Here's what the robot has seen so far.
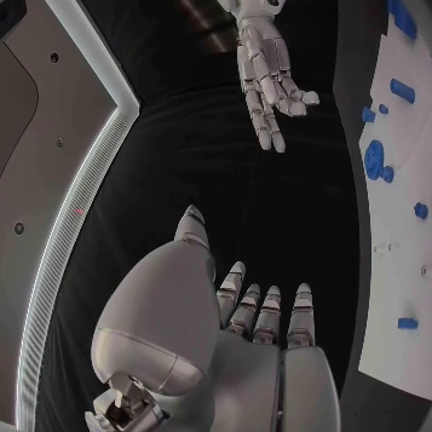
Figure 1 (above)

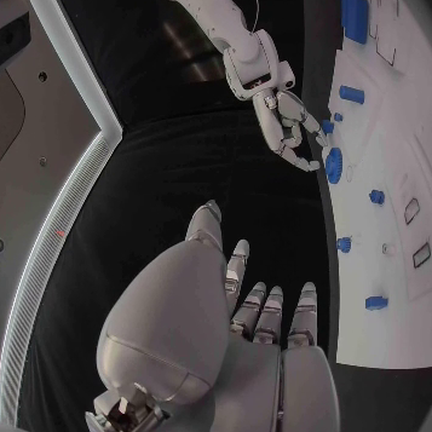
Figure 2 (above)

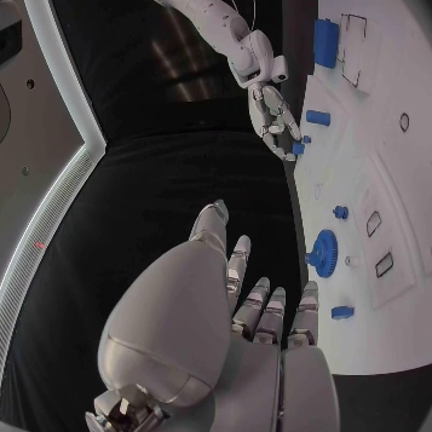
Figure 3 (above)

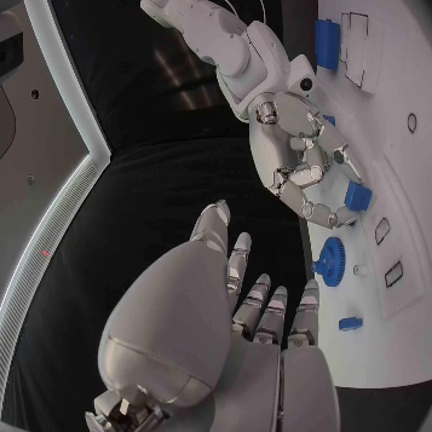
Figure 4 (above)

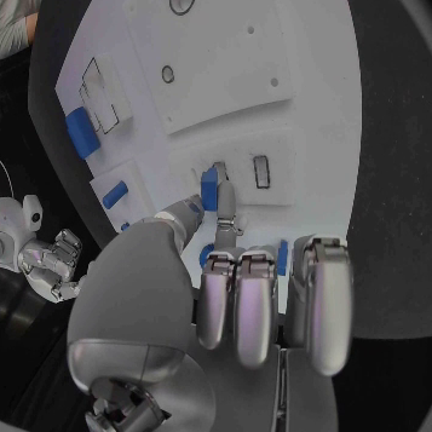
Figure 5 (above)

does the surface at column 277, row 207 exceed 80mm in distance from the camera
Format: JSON {"value": true}
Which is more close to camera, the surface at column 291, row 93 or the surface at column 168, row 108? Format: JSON {"value": "surface at column 291, row 93"}
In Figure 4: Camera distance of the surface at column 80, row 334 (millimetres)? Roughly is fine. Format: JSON {"value_mm": 492}
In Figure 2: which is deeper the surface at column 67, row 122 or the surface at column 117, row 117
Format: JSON {"value": "surface at column 117, row 117"}
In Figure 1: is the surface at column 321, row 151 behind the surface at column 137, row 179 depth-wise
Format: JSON {"value": false}
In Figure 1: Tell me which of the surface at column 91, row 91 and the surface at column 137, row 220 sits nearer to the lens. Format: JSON {"value": "surface at column 137, row 220"}
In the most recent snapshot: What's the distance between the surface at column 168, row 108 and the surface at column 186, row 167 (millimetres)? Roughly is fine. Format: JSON {"value_mm": 47}
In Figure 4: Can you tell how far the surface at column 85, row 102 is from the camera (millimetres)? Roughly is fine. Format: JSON {"value_mm": 1032}
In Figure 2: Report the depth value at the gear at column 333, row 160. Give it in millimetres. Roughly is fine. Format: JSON {"value_mm": 263}
